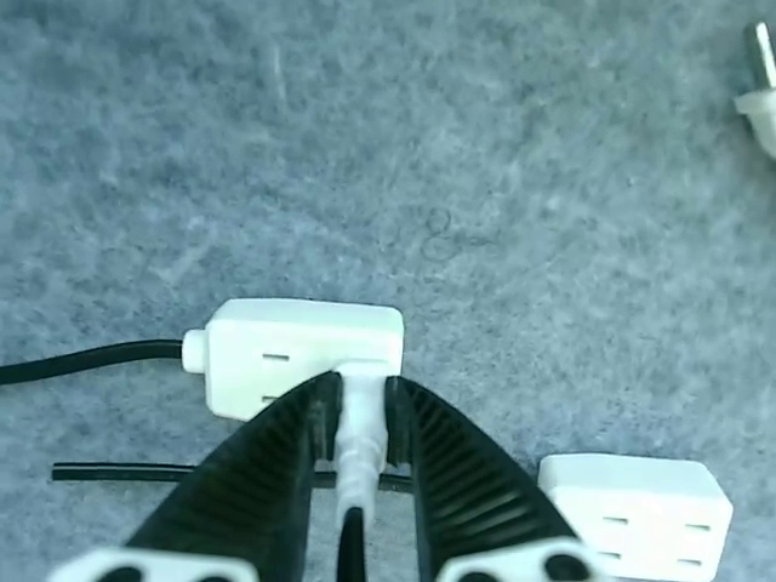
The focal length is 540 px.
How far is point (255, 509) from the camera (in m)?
0.087
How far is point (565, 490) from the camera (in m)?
0.155
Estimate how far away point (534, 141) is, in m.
0.139
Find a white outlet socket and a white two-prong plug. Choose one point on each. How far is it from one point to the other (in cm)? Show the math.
White outlet socket: at (302, 347), depth: about 13.9 cm
White two-prong plug: at (360, 466), depth: about 11.2 cm
Offset in the image plane: about 2.7 cm
Depth offset = 13.9 - 11.2 = 2.7 cm
Straight-line distance = sqrt(offset in the image plane^2 + depth offset^2) = sqrt(2.7^2 + 2.7^2) = 3.8 cm
